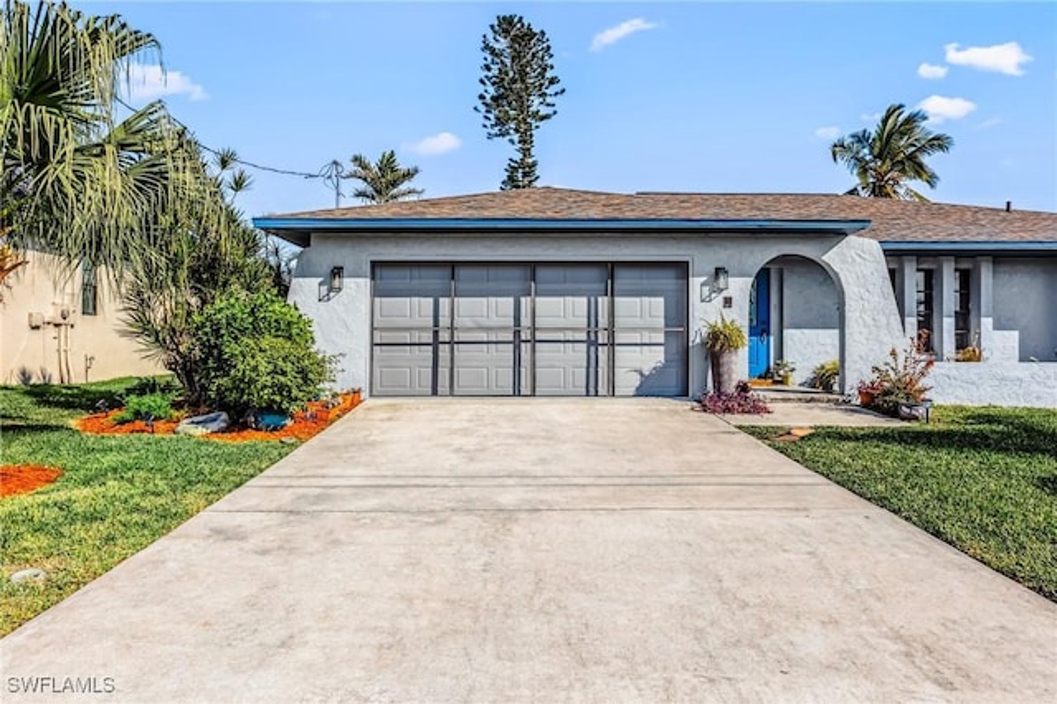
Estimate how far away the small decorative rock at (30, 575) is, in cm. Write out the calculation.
Opposite edges: (9, 578), (46, 575)
Physical size ≈ 20.0 cm
Size in the image = √((46 − 9)² + (578 − 575)²) = 37 px
Focal length ≈ 710 px
Depth = focal length × physical size ÷ size in the image = 710 × 20.0 ÷ 37 = 383.8 cm
